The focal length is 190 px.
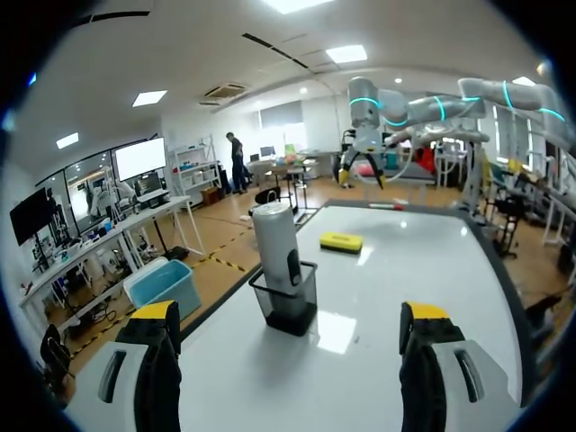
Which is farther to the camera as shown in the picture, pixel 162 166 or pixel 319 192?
pixel 319 192

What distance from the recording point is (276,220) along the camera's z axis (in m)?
0.212

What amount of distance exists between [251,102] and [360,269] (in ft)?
16.981

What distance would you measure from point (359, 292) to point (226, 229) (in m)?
2.670

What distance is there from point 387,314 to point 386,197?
306.1cm

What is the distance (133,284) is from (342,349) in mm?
1610

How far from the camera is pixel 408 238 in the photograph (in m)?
0.473

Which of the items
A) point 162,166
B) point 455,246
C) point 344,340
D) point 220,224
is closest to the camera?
point 344,340

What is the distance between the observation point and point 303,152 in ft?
15.924

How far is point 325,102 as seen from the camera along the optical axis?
161.67 inches

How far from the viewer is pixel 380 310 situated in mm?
279

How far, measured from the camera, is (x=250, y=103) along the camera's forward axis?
427.8cm

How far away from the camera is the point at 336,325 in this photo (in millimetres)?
271

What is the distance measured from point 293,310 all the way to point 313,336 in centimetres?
6.2

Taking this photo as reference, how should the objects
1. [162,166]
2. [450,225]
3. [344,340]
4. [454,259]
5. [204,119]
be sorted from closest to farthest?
1. [344,340]
2. [454,259]
3. [450,225]
4. [162,166]
5. [204,119]

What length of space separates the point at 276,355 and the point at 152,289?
1535mm

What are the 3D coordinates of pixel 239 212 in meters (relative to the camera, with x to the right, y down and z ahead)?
(-0.950, -0.180, 3.346)

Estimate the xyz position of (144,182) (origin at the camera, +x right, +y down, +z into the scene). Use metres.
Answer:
(-1.652, -0.453, 1.620)

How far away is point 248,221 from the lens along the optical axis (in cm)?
289.9

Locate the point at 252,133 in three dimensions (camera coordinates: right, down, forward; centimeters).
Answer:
(-127.3, -282.9, 548.8)

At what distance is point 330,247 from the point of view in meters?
0.497

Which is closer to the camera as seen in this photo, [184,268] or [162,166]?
[184,268]

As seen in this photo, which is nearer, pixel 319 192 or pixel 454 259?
pixel 454 259
